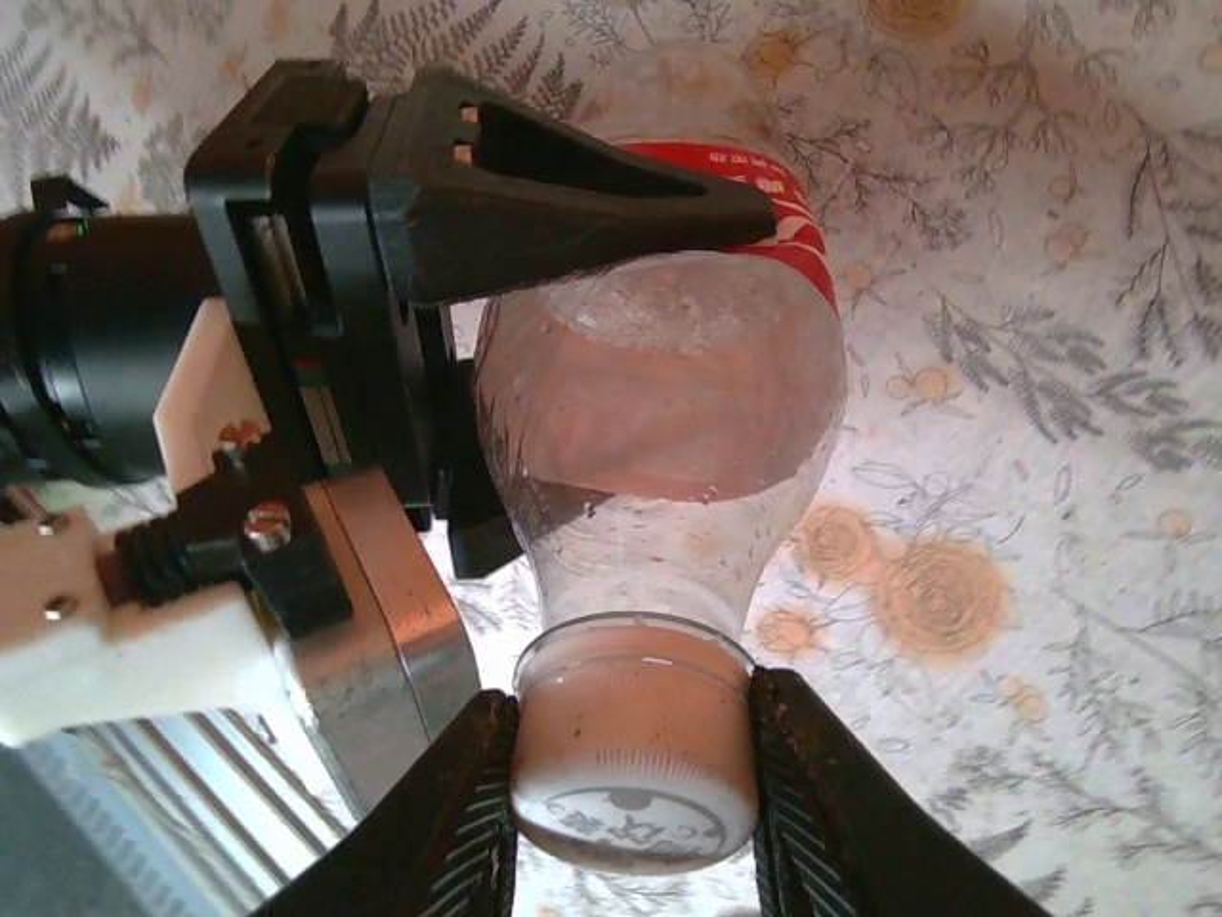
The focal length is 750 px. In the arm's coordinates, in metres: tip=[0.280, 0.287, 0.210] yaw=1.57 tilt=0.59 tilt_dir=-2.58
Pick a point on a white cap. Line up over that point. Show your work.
White cap: pixel (631, 767)
Where the gripper would land: (629, 714)
Error right in the picture ≈ 0.007 m
Error up in the picture ≈ 0.000 m
Picture right, in the arm's axes = (cos(yaw), sin(yaw)) = (cos(1.57), sin(1.57)) = (0.001, 1.000)
Picture up, in the arm's axes = (-sin(yaw), cos(yaw)) = (-1.000, 0.001)
Move = error right · picture right + error up · picture up = 0.007 · (0.001, 1.000) + 0.000 · (-1.000, 0.001) = (0.000, 0.007) m
Target = tip + move = (0.280, 0.287) + (0.000, 0.007) = (0.280, 0.294) m
Length of the move = √(0.000² + 0.007²) = 0.007 m
Lined up before moving (within 0.02 m)? 0.007 < 0.02, so yes
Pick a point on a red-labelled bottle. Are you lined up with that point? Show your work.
Red-labelled bottle: pixel (659, 402)
Where the gripper would land: (629, 714)
Error right in the picture ≈ -0.001 m
Error up in the picture ≈ 0.042 m
Picture right, in the arm's axes = (cos(yaw), sin(yaw)) = (cos(1.57), sin(1.57)) = (0.001, 1.000)
Picture up, in the arm's axes = (-sin(yaw), cos(yaw)) = (-1.000, 0.001)
Move = error right · picture right + error up · picture up = -0.001 · (0.001, 1.000) + 0.042 · (-1.000, 0.001) = (-0.042, -0.001) m
Target = tip + move = (0.280, 0.287) + (-0.042, -0.001) = (0.238, 0.286) m
Length of the move = √((-0.042)² + (-0.001)²) = 0.042 m
Lined up (within 0.02 m)? 0.042 ≥ 0.02, so no
